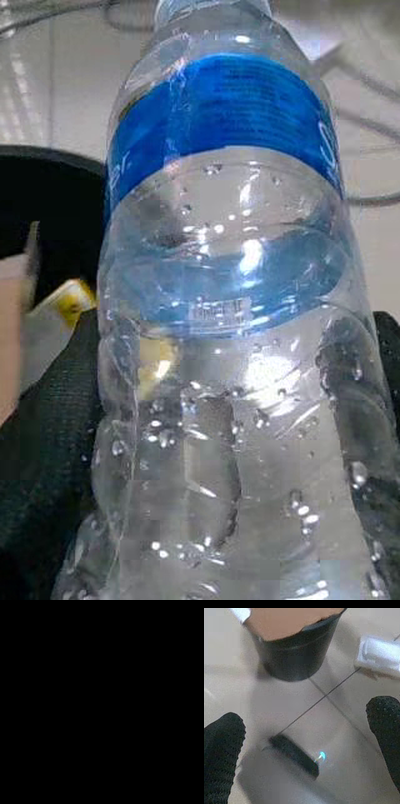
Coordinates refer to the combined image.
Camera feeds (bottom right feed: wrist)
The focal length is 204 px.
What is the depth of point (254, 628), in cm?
33.5
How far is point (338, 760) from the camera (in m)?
0.541
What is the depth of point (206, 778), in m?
0.063
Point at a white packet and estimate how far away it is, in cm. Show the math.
Position in the image: (381, 657)
Endpoints: (379, 673), (387, 641)
Apparent span = √((387 - 379)² + (673 - 641)²) = 33 px
Actual span ≈ 10.4 cm
Distance from the camera = focal length × actual span / apparent span = 204 × 10.4 / 33 = 64.3 cm
